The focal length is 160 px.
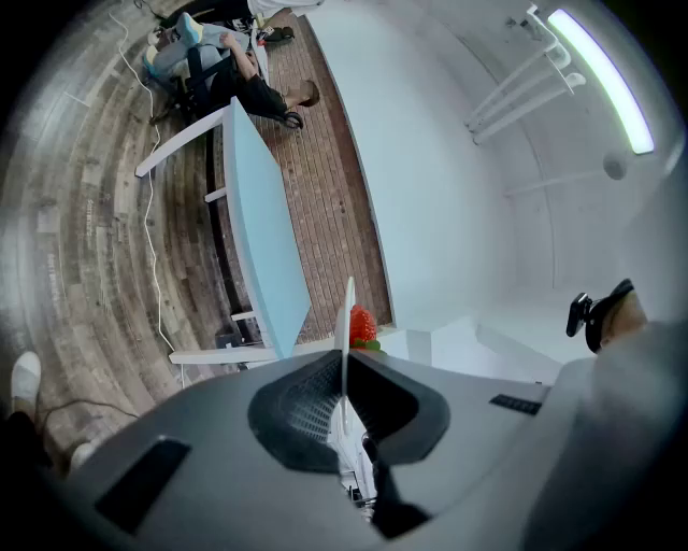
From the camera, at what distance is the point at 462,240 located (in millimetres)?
1251

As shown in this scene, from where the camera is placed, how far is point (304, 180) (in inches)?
47.64

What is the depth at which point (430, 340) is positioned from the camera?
3.816ft

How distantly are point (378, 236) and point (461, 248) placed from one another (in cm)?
78.2

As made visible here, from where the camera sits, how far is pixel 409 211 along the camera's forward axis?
3.913 ft

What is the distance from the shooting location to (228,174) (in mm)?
472

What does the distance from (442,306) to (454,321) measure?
0.169 meters

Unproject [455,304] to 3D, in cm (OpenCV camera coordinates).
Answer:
(100.9, 28.3, 129.9)

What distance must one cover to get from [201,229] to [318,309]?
1.210 meters

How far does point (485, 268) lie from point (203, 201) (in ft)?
8.795

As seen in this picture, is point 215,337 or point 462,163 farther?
point 462,163

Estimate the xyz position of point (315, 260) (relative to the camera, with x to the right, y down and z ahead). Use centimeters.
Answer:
(-23.4, -9.8, 130.3)

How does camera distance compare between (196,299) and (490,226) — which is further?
(490,226)

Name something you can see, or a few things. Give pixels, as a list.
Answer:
- plate (347, 324)

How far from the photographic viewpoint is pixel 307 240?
4.190ft

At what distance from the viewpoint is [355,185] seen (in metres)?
1.254

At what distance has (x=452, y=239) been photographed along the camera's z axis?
1244mm

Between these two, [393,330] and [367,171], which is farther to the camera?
[393,330]
